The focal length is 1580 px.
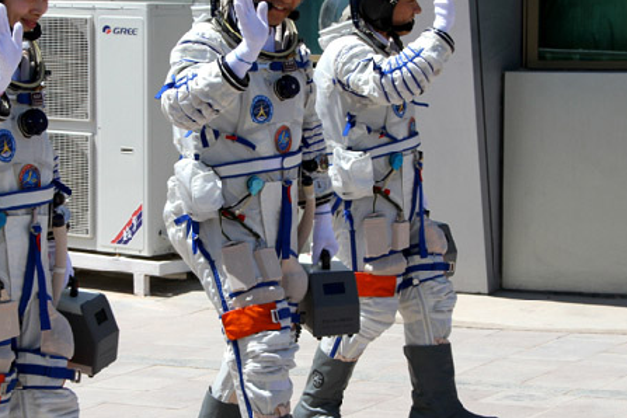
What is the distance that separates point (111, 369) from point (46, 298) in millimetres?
3571

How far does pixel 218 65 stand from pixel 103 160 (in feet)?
18.2

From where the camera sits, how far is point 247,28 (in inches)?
207

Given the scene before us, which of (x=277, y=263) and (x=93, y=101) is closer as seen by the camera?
(x=277, y=263)

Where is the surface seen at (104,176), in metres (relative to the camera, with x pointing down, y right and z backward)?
(-0.23, -1.43, -10.77)

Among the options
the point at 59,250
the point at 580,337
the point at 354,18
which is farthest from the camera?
the point at 580,337

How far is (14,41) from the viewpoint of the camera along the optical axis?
182 inches

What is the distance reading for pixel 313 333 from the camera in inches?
235

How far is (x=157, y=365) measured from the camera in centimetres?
862

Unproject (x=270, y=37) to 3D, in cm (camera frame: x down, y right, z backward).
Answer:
(-62, -16, -575)

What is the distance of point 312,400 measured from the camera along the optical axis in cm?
707

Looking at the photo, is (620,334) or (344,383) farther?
(620,334)

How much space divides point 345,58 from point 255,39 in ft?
4.89

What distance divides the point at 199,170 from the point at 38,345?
1029 mm

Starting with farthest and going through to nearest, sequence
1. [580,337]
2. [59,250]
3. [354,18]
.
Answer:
[580,337]
[354,18]
[59,250]

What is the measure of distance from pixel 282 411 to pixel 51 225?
3.74 ft

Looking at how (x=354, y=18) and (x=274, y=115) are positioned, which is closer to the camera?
(x=274, y=115)

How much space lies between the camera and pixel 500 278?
35.4 feet

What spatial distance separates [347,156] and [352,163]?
6 cm

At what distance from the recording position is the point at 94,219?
1085 centimetres

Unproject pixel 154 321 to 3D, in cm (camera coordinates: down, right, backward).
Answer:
(71, -99, -987)

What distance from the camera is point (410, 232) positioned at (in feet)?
22.7

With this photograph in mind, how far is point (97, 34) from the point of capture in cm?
1066
